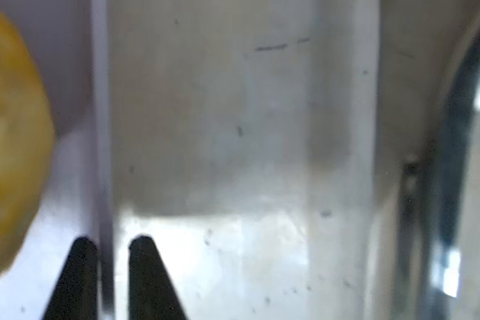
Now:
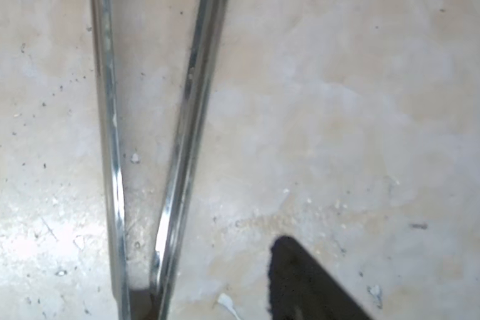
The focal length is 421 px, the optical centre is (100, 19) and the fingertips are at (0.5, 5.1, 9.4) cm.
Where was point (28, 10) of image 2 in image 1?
[222, 176]
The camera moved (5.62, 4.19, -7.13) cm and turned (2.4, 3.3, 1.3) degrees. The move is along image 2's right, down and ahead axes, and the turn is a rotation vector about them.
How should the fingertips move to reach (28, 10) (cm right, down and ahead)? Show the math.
Same point in image 1: (222, 176)
Lens distortion: small
Corrected for the turn = (222, 176) rotated by (-2.4, -3.3, -1.3) degrees = (202, 191)
Parallax in y = 191 - 10 = 181 px
Pixels from centre = 191 - 19 = 172 px
Depth = (focal length * move down - pixels from centre * move ahead) / parallax = (421 * 4.19 - 172 * (-7.13)) / 181 = (1763.99 - (-1226.36)) / 181 = 2990.35 / 181 = 16.5 cm
Right of the camera = (x - centre x) * depth / focal length = (28 - 100) * 16.5 / 421 = -2.8 cm
Down from the camera = (y - centre y) * depth / focal length = (10 - 19) * 16.5 / 421 = -0.4 cm
Offset = (right, down, depth) - fingertips = (-2.8, -0.4, 16.5) - (0.5, 5.1, 9.4) = (-3.3, -5.5, 7.1) cm
Between the fingers? no
